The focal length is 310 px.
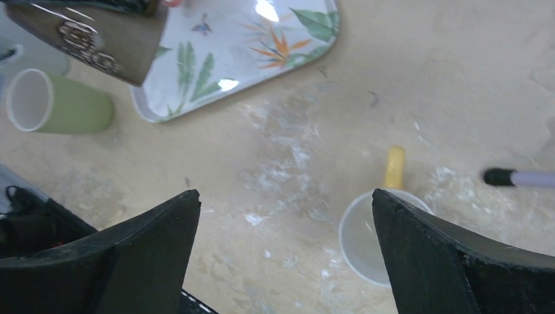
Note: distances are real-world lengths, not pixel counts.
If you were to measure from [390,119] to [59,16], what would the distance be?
307 millimetres

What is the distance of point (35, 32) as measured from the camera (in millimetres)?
197

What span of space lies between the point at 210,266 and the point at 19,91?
1.135 feet

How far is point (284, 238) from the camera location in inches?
15.10

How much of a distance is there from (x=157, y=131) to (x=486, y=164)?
0.423 metres

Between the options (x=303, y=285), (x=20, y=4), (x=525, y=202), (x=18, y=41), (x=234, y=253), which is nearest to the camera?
(x=20, y=4)

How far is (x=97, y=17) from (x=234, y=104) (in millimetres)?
223

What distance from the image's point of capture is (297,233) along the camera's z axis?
37.8 centimetres

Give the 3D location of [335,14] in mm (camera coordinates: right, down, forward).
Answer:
(68, -165, 353)

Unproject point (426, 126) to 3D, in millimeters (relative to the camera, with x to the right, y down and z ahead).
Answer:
(164, -33, 331)

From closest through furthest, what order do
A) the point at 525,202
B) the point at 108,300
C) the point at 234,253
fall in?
the point at 108,300, the point at 525,202, the point at 234,253

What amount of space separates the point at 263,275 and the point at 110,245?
0.339 meters

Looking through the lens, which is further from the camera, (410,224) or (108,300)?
(410,224)

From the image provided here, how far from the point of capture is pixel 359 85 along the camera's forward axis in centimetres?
35.8

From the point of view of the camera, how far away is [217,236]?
41.6 centimetres

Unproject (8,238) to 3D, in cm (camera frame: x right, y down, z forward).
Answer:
(-37.8, 11.5, 43.7)

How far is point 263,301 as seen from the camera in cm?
39.0

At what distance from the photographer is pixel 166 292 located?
4.30 inches

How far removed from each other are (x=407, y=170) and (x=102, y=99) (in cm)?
44.0

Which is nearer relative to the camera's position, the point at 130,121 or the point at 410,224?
the point at 410,224

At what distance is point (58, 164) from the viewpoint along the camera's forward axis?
1.720 ft

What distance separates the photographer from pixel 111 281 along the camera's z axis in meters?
0.075

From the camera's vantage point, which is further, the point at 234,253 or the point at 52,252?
the point at 234,253
